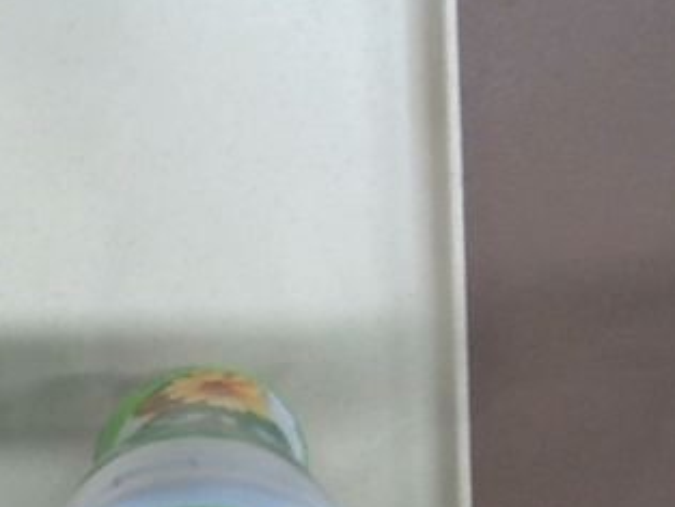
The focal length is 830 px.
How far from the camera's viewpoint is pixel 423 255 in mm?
222

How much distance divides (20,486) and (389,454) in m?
0.10

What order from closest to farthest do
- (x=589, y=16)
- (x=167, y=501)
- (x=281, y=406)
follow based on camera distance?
(x=167, y=501)
(x=281, y=406)
(x=589, y=16)

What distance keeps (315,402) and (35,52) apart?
0.12m

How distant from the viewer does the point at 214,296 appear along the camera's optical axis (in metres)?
0.21

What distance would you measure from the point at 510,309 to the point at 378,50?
0.253 ft

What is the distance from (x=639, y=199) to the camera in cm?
23.2

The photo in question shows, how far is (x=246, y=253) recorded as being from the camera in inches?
8.47

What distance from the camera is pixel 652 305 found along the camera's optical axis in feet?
0.77

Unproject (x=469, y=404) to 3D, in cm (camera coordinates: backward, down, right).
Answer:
(-23.0, 4.2, 3.6)

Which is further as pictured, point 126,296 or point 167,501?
point 126,296

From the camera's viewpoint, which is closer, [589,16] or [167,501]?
[167,501]

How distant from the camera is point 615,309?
9.20 inches

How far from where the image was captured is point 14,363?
8.20 inches

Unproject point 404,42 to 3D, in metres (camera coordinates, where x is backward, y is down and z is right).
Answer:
(-0.216, -0.054, 0.016)

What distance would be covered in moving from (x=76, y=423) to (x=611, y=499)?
5.93 inches

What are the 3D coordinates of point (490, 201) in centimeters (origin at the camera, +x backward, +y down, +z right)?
(-22.6, -1.3, 4.0)

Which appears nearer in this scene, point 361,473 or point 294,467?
point 294,467

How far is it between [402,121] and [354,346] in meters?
0.06

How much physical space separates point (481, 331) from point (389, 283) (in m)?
0.03

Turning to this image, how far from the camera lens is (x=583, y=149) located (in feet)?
0.75

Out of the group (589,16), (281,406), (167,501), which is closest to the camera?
(167,501)

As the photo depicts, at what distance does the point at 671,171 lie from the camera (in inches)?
9.14
